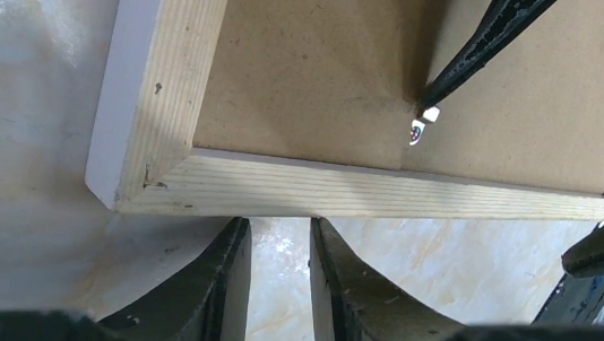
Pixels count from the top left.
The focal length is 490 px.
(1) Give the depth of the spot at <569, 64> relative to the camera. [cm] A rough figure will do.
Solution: 23 centimetres
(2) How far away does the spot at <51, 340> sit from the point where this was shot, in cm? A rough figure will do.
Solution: 3 centimetres
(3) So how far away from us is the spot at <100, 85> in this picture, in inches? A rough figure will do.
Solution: 4 inches
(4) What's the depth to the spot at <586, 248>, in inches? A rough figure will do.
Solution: 6 inches
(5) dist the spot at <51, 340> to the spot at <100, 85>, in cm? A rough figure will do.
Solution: 9 centimetres
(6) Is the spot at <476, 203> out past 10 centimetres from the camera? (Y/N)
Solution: Y
